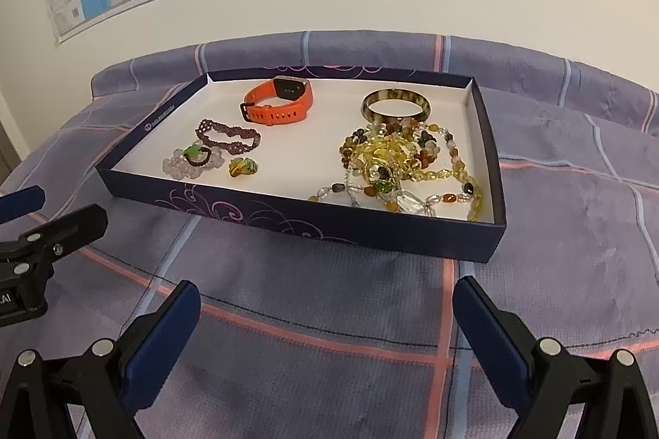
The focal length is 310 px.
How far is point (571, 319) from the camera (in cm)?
11.5
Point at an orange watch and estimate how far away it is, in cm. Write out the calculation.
Pixel: (290, 88)
Endpoints: (241, 104), (312, 96)
Apparent span = sqrt((312 - 241)**2 + (104 - 96)**2) = 71 px
True span ~ 6.6 cm
Depth = focal length * true span / apparent span = 310 * 6.6 / 71 = 28.8 cm
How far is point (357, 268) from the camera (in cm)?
16.2
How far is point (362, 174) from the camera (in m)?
0.210
